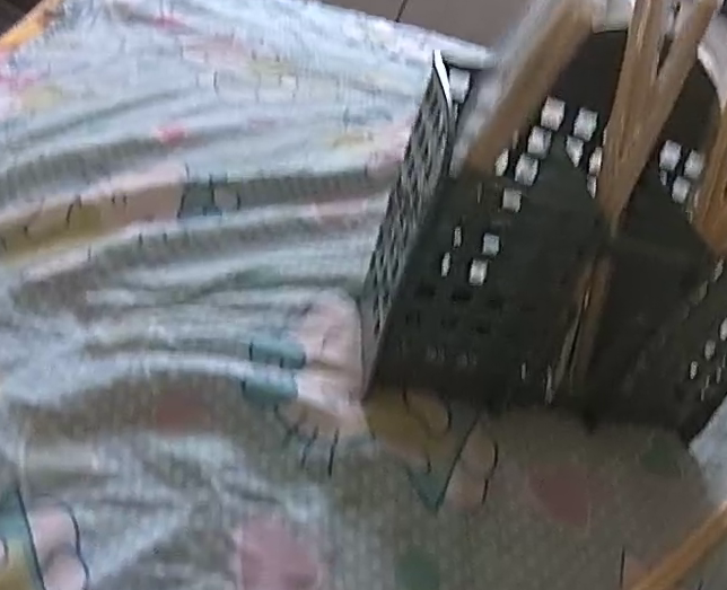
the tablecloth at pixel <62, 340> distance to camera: 26.7 cm
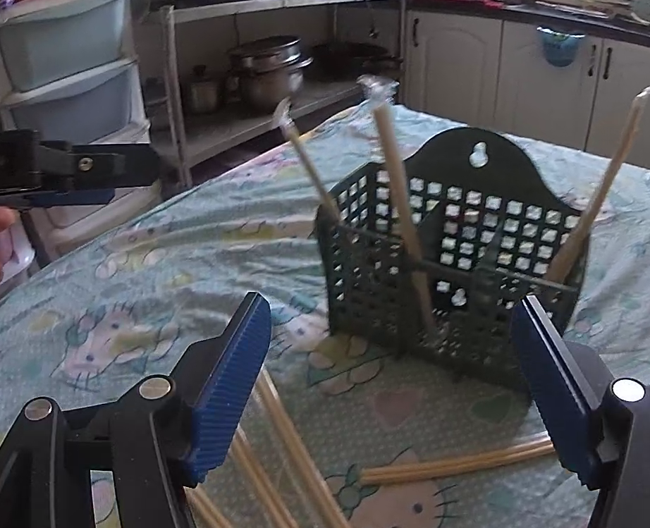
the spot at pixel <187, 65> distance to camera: 129.5 cm
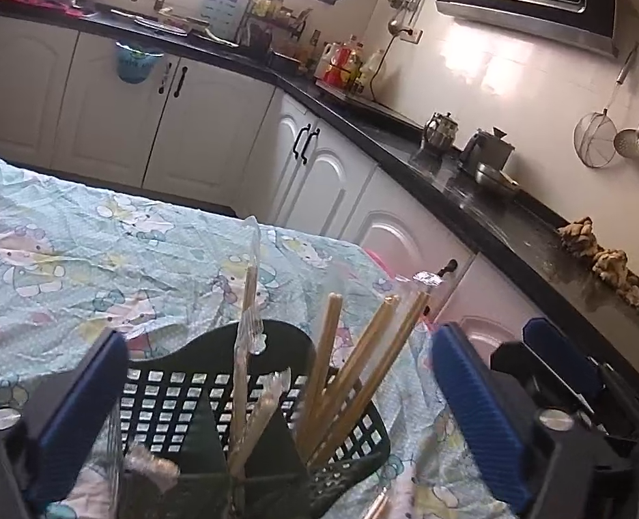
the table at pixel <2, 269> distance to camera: 36.7 cm
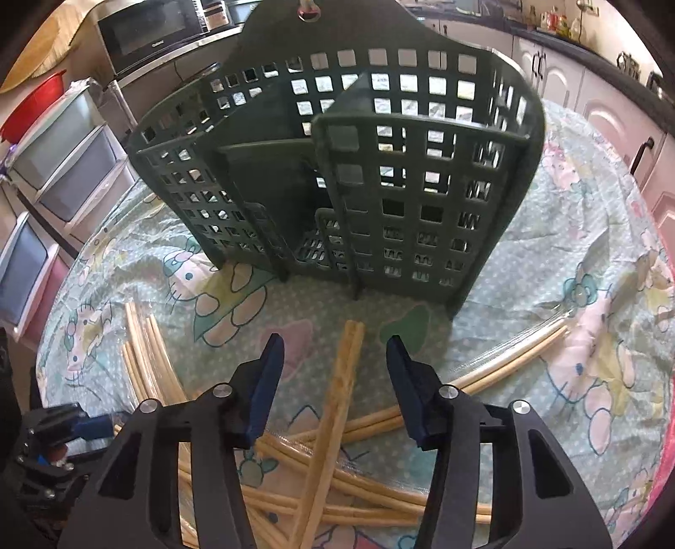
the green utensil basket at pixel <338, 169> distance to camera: 8.3 cm
